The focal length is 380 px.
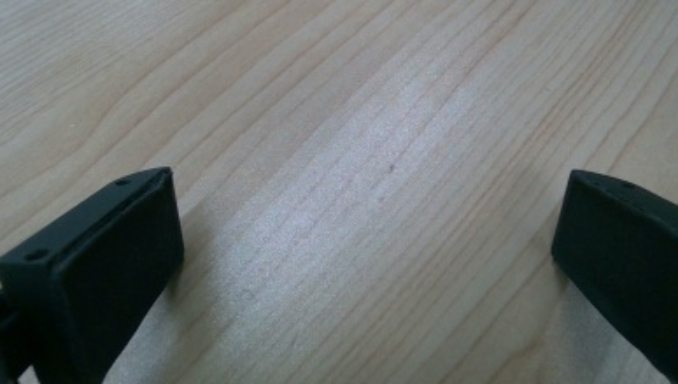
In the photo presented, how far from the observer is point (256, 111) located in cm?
11.4

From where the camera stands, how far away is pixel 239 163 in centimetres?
10.7

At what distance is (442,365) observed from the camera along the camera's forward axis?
90mm

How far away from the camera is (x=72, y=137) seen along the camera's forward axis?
0.360 feet

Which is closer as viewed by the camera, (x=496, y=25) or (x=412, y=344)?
(x=412, y=344)

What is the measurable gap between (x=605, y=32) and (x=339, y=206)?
0.361ft

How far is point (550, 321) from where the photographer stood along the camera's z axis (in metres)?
0.09

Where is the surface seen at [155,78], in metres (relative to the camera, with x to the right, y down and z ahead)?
(-0.057, -0.035, 0.118)

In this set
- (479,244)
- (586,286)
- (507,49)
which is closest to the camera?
(586,286)

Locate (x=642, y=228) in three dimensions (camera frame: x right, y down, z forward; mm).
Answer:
(53, 6, 65)

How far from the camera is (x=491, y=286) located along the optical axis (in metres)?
0.10

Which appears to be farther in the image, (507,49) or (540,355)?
(507,49)

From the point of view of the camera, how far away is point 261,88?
4.59 inches

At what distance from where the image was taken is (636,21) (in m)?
0.13

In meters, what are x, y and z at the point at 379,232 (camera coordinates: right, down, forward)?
(0.011, 0.011, 0.101)

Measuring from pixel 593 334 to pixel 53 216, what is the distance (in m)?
0.14

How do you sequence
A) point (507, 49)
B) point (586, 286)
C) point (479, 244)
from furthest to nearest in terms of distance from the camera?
1. point (507, 49)
2. point (479, 244)
3. point (586, 286)

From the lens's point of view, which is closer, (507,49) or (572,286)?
(572,286)

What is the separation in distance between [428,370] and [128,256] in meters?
0.07

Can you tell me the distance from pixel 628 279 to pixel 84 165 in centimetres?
13.2

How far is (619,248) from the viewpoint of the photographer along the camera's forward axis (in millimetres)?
70

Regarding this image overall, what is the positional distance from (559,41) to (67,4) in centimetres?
16.7

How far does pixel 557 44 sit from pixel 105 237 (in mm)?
139
